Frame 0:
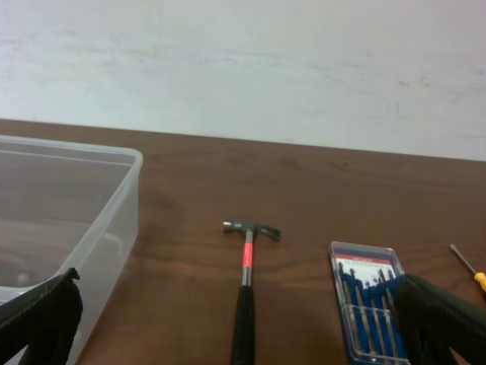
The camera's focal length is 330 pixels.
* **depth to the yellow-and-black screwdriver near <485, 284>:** 33.8 centimetres
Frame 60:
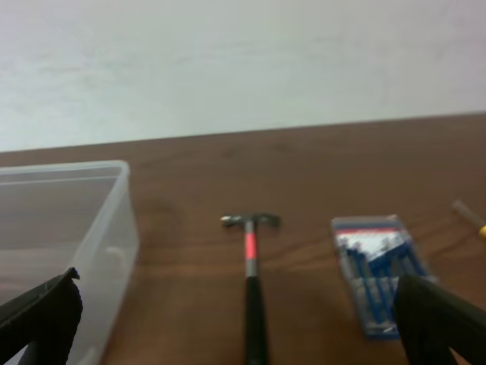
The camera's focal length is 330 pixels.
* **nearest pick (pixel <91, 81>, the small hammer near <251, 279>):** the small hammer near <251, 279>
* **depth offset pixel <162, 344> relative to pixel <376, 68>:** -30.0 centimetres
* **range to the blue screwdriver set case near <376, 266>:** 31.7 centimetres
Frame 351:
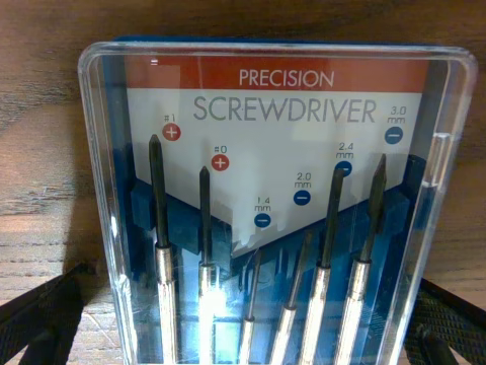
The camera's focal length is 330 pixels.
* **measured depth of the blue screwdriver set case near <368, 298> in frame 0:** 31.6 centimetres
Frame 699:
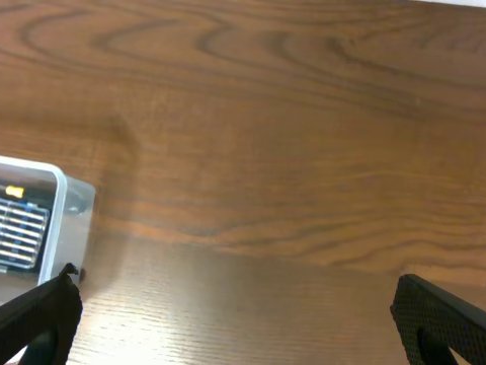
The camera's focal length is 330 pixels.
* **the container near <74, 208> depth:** 38.9 centimetres
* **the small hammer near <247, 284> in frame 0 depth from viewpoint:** 32.1 centimetres
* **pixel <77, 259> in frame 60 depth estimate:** 21.3 centimetres
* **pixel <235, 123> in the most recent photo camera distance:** 41.4 centimetres
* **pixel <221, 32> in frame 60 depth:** 51.3 centimetres
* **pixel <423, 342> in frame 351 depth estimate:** 8.1 centimetres
